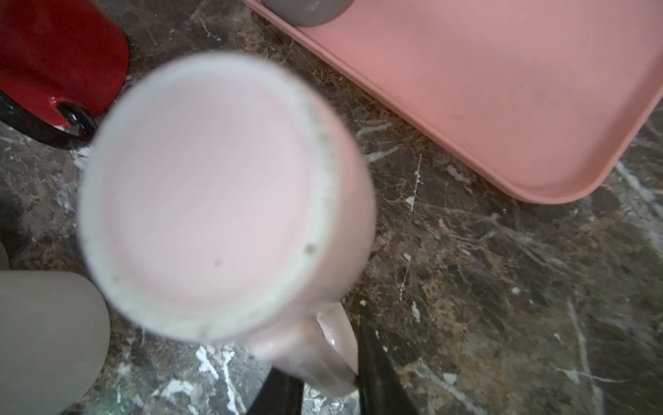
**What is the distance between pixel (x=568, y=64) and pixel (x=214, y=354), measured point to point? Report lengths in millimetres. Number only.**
271

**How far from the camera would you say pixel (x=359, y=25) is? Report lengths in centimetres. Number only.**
15.9

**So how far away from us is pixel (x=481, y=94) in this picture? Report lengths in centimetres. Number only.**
14.4

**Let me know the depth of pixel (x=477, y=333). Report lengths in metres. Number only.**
0.128

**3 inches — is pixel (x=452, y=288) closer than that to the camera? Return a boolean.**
false

